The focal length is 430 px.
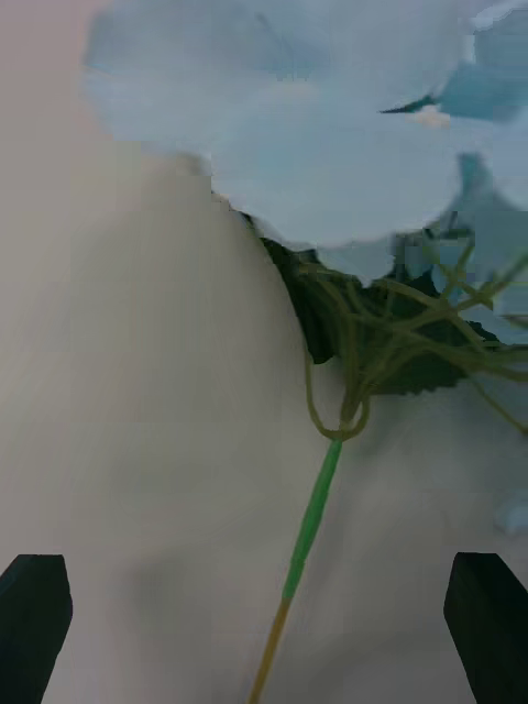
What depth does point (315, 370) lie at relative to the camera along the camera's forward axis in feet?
0.502

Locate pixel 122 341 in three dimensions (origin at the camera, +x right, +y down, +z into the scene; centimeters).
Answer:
(-4.8, -0.4, 15.0)

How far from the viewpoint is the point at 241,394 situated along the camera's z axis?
0.150 m

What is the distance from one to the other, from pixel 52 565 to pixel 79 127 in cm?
15.2

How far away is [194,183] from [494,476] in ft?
0.501

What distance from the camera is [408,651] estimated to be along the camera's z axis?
0.138m

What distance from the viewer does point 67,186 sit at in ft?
0.522

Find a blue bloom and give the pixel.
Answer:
(297,121)

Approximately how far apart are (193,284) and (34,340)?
0.191 feet

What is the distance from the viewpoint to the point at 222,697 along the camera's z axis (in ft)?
0.435

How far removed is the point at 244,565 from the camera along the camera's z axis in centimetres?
14.0

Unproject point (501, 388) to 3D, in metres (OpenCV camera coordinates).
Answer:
(0.087, 0.013, 0.156)

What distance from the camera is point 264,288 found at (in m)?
0.157

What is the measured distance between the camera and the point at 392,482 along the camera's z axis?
0.485 ft

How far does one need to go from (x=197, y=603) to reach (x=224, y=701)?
30mm
